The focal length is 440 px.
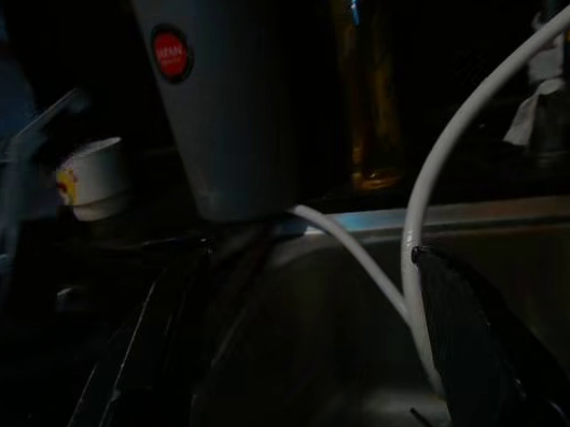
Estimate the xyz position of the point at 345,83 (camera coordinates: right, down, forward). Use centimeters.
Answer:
(5.7, -12.3, 40.2)

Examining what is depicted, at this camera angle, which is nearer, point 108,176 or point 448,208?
point 448,208

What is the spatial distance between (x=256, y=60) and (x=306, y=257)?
0.181 metres

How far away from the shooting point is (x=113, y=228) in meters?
0.485

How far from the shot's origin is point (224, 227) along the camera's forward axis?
0.420 m

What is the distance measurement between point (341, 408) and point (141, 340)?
39.6 centimetres

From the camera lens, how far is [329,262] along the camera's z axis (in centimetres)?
40.2

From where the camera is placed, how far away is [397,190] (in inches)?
16.49

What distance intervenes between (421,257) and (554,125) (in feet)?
1.126

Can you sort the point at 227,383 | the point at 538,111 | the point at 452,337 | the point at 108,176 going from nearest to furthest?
the point at 452,337, the point at 227,383, the point at 538,111, the point at 108,176

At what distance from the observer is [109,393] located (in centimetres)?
6.4

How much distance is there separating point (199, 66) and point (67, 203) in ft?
0.849

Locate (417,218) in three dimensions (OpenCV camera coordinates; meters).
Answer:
(0.080, 0.003, 0.260)

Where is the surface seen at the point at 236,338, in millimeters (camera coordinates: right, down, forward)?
(-35, 89, 315)

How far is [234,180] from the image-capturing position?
393mm

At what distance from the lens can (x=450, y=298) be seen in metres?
0.092

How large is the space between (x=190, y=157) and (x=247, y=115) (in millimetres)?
70

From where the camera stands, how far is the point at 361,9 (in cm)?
36.8

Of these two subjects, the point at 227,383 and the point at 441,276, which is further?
the point at 227,383

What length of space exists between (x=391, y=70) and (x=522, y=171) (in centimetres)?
15.2

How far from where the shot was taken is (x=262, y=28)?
358mm

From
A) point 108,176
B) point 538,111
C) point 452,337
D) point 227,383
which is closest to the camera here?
point 452,337

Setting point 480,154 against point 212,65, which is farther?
point 480,154
